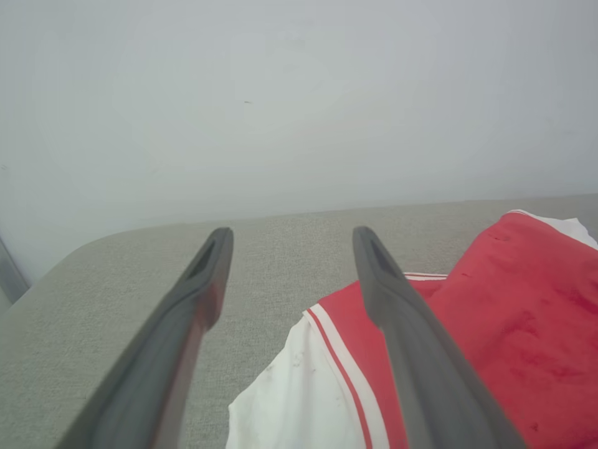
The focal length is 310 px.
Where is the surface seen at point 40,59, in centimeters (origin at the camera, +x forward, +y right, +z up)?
(51.0, -45.9, 29.1)

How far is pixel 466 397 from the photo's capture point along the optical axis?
54mm

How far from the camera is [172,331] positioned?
6.8 centimetres

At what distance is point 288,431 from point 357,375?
6.2 cm

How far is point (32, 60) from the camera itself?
51.0cm

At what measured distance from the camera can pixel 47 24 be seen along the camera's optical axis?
1.593ft

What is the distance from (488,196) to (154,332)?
75.2 cm

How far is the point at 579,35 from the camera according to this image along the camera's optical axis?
20.31 inches

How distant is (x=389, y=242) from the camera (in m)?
0.39

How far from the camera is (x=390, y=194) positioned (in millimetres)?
653

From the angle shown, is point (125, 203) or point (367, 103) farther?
point (125, 203)

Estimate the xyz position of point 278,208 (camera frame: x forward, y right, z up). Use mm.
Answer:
(657, -45, 35)

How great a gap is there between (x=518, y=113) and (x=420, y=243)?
429 mm

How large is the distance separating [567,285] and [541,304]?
0.111 feet

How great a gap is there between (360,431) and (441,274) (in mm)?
184

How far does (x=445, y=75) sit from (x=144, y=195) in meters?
0.64

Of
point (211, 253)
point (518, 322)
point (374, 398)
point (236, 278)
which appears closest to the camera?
point (211, 253)

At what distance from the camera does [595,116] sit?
0.59 metres

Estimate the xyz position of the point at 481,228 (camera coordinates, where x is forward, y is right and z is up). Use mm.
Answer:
(397, 242, -5)

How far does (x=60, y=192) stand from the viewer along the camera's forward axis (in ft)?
2.07

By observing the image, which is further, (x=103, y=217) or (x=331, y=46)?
(x=103, y=217)

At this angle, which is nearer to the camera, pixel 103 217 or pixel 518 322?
pixel 518 322

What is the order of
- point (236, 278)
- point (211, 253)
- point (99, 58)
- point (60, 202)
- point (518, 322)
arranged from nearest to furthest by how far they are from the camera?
point (211, 253), point (518, 322), point (236, 278), point (99, 58), point (60, 202)
